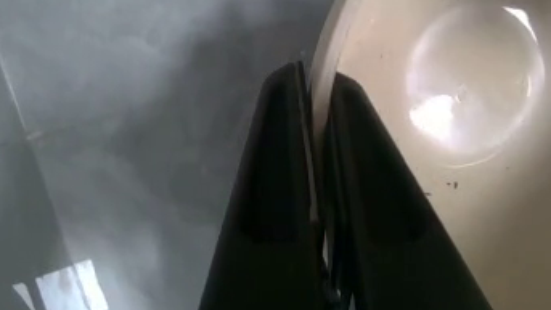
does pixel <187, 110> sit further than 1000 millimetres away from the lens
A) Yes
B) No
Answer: B
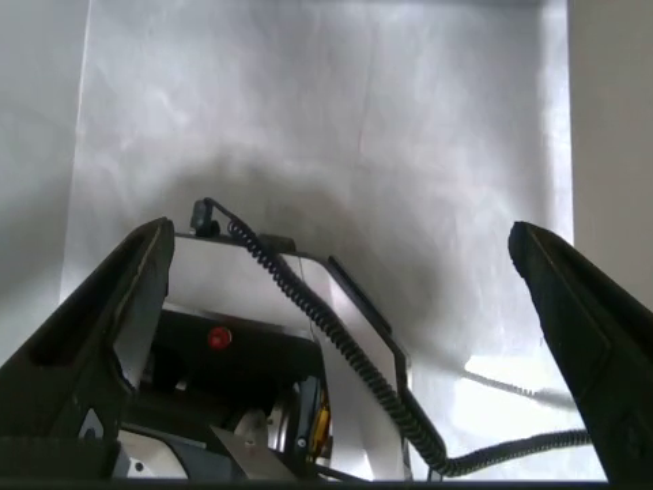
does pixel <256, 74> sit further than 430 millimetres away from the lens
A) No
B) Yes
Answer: B
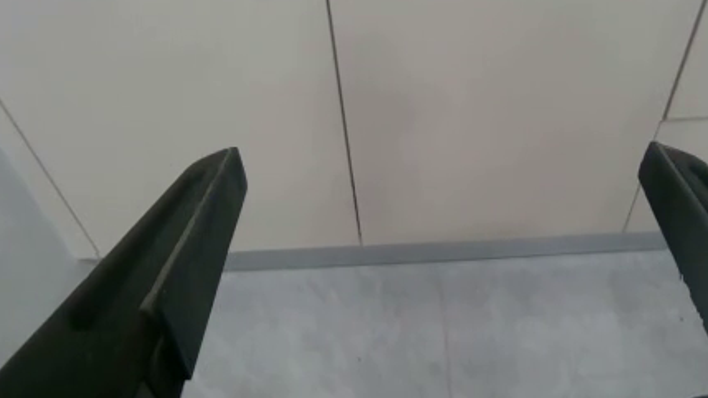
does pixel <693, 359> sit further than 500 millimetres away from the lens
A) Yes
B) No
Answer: A
